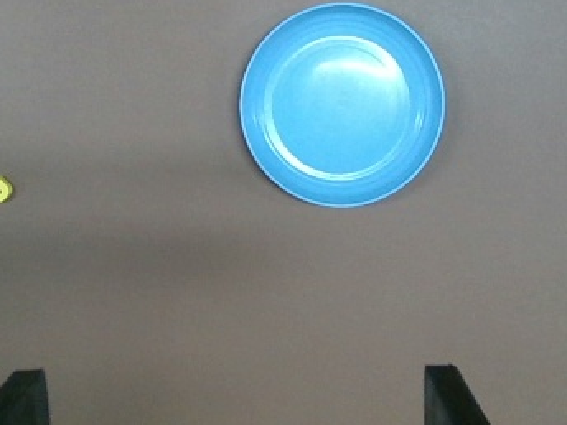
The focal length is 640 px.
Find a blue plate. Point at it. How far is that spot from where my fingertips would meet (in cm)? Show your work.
Where the fingertips would meet: pixel (238, 376), depth ≈ 16.4 cm
Blue plate: pixel (340, 91), depth ≈ 63.1 cm
Forward = object depth − fingertip depth = 63.1 − 16.4 = 46.7 cm
Right of the fingertips ≈ 7.0 cm
Down from the fingertips ≈ -11.2 cm
Total distance = √(forward² + right² + down²) = √(46.7² + 7.0² + (-11.2)²) = 48.5 cm
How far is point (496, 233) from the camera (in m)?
0.643
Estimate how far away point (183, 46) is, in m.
0.637
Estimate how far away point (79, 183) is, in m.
0.656
